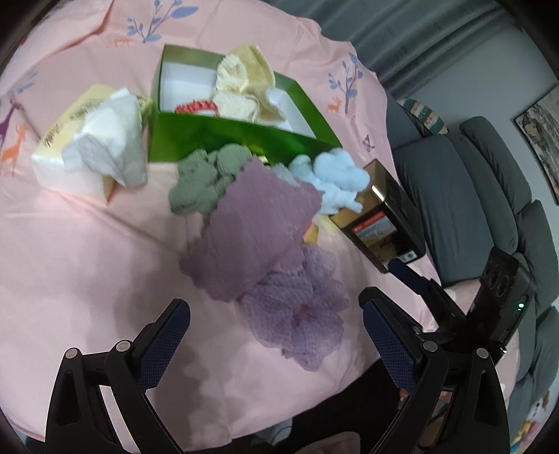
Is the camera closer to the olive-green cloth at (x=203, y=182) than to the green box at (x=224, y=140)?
yes
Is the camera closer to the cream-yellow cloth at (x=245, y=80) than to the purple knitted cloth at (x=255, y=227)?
no
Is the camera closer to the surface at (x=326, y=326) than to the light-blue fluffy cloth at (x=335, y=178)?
yes
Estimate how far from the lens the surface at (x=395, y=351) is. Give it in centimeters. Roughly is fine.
about 7 cm
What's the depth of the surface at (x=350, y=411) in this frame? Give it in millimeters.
about 202 mm
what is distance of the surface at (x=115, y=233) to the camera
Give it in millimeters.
about 145 mm
